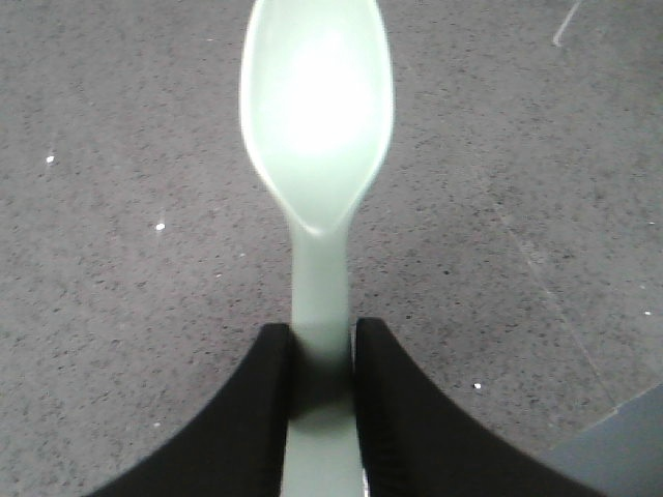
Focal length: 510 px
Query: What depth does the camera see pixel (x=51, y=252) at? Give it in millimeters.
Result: Approx. 399 mm.
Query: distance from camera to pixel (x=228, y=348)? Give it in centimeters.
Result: Approx. 37.3 cm.
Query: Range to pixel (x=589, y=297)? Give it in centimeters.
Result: Approx. 38.6 cm.
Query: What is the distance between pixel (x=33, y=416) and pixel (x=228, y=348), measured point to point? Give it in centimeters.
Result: Approx. 13.9 cm.
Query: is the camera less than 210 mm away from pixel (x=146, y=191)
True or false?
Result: False.
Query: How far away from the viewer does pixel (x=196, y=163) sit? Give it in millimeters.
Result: Approx. 428 mm.
